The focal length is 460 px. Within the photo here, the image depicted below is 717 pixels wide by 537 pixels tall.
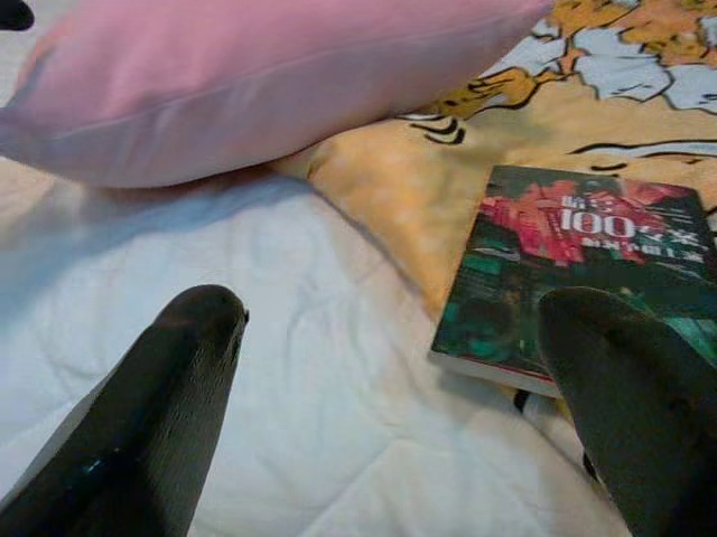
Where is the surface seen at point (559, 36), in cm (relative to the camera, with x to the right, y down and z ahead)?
(27.7, -31.4, 61.9)

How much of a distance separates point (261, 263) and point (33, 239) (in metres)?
0.177

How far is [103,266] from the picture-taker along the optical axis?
0.319 m

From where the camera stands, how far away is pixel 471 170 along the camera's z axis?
34.3 centimetres

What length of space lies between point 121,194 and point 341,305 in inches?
8.55

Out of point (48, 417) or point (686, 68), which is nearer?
point (48, 417)

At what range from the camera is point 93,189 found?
0.382 metres

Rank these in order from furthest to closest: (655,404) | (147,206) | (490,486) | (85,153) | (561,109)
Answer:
(561,109), (147,206), (85,153), (490,486), (655,404)

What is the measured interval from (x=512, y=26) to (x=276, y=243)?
0.774ft

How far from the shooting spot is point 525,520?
21.8cm

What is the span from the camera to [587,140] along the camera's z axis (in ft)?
1.346

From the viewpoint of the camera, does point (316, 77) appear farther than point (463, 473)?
Yes

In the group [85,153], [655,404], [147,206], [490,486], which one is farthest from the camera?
[147,206]

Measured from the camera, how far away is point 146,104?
27.8 cm

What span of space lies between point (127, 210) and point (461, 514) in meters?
0.315

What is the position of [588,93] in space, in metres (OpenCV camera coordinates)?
(0.247, -0.184, 0.482)

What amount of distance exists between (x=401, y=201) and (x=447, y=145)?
0.070 meters

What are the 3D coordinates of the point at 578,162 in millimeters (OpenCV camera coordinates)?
(174, -81, 357)

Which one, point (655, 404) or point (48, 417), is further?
point (48, 417)

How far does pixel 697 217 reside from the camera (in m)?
0.287

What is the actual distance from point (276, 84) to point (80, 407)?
10.78 inches

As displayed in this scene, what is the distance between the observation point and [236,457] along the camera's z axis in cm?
23.8

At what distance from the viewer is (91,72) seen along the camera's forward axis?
27.2cm
